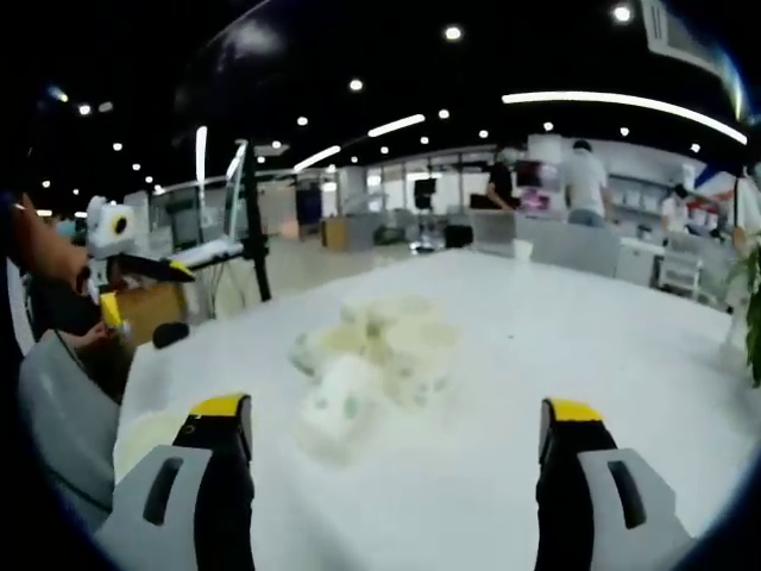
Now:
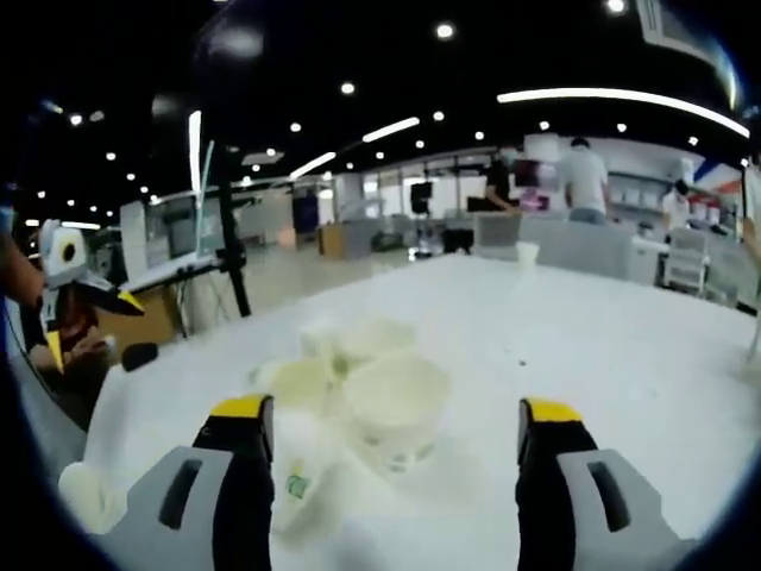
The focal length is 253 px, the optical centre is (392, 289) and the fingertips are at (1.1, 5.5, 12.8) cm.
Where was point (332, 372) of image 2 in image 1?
[365, 337]
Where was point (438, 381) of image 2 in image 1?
[450, 355]
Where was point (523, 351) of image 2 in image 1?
[522, 337]
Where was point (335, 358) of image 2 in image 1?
[369, 326]
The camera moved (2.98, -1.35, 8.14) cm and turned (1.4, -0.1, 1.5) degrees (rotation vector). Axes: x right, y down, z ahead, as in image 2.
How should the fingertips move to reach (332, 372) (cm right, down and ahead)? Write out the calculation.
Same point in image 1: (365, 337)
Lens distortion: too large to triangulate
Depth by eye ≈ 23.2 cm
Right of the camera ≈ -5.9 cm
Down from the camera ≈ 8.1 cm
Offset = (right, down, depth) - fingertips = (-5.9, 8.1, 23.2) - (1.1, 5.5, 12.8) = (-7.0, 2.6, 10.4) cm
Is that point where the fingertips would close? no
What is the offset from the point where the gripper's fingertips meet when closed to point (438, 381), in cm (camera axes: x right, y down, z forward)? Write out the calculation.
Same point in image 1: (450, 355)
Lens distortion: too large to triangulate
Depth by eye ≈ 16.1 cm
Right of the camera ≈ 3.1 cm
Down from the camera ≈ 6.2 cm
Offset = (right, down, depth) - fingertips = (3.1, 6.2, 16.1) - (1.1, 5.5, 12.8) = (2.0, 0.7, 3.3) cm
Is that point where the fingertips would close? no
